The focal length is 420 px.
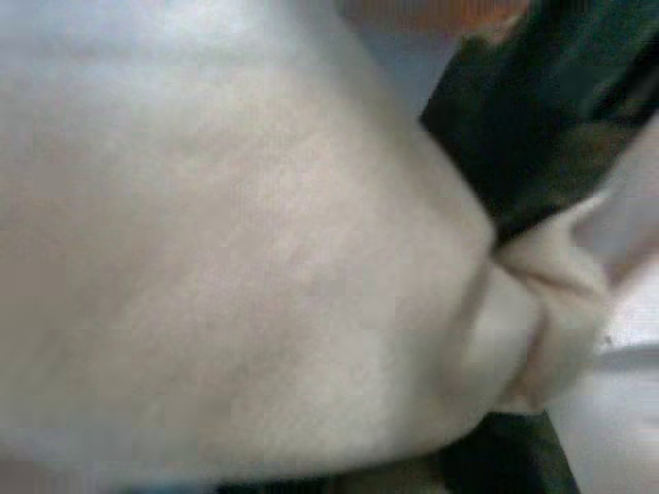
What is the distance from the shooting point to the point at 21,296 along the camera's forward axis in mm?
65

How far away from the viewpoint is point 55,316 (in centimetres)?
6.8

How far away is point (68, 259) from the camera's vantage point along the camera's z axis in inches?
2.73

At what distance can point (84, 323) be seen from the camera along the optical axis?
0.225ft

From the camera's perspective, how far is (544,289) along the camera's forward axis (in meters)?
0.067

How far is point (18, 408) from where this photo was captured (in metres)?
0.068

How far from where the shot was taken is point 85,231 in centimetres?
7.0

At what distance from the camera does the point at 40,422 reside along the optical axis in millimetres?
69

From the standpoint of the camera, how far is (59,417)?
6.9 centimetres
